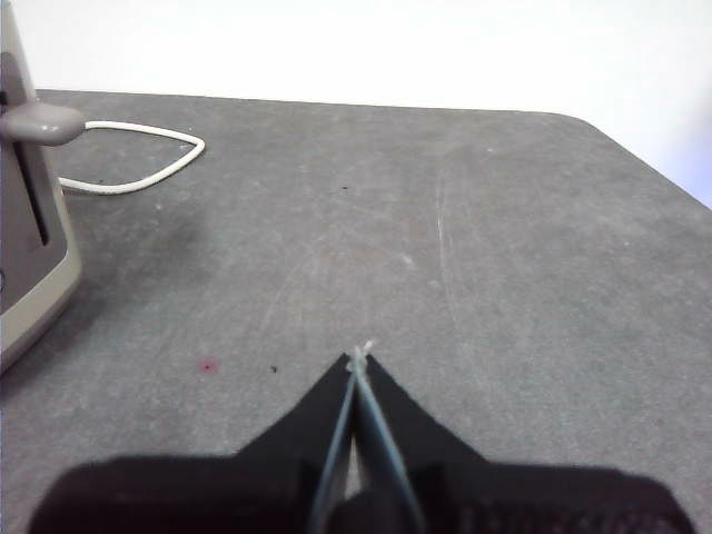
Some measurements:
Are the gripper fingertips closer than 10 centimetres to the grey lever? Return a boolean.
False

